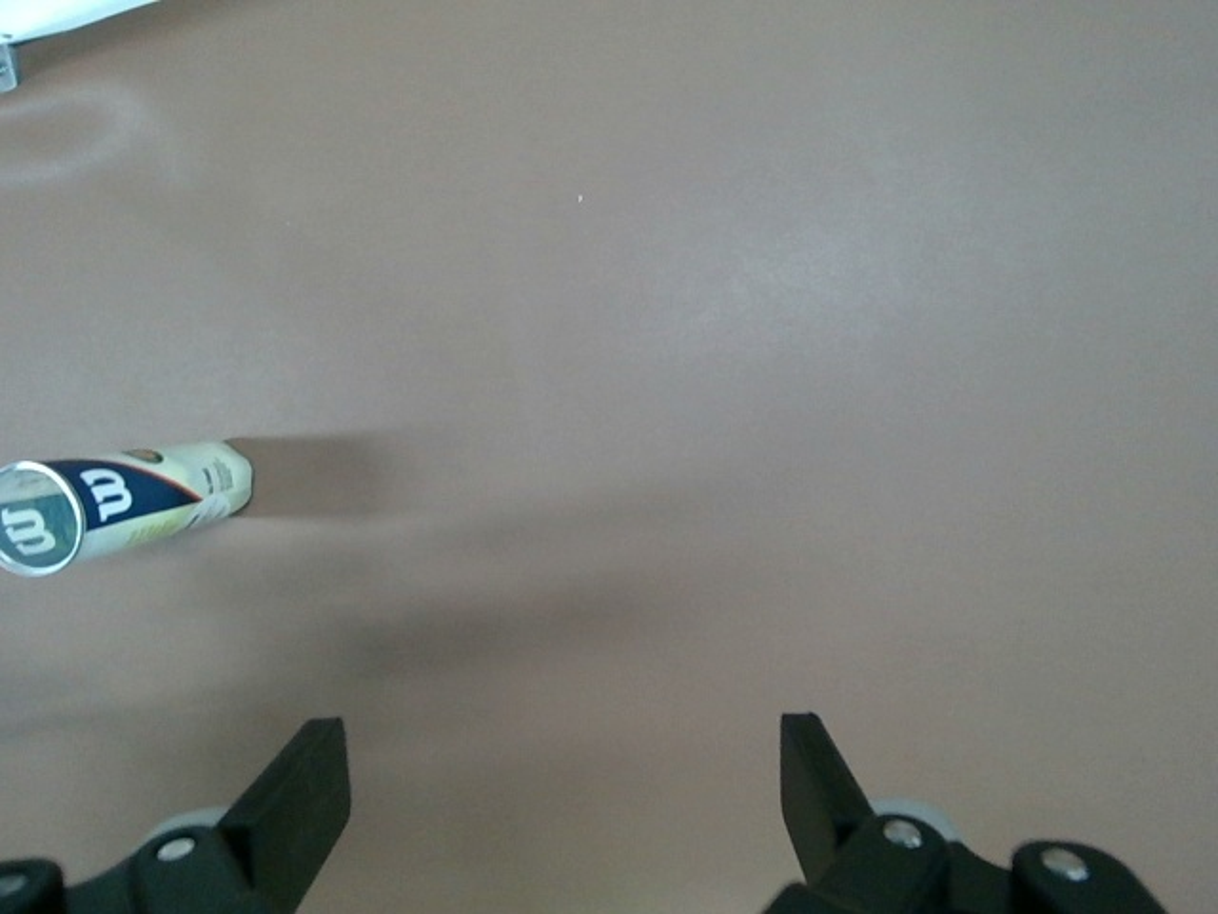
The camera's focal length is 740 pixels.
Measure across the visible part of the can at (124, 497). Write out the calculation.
Physical span ≈ 6.9 cm
Opposite edges: (120, 455), (129, 547)
Span in the image = sqrt((129 - 120)^2 + (547 - 455)^2) = 92 px
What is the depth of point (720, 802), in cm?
67.4
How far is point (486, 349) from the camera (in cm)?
64.9
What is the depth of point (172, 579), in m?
0.703
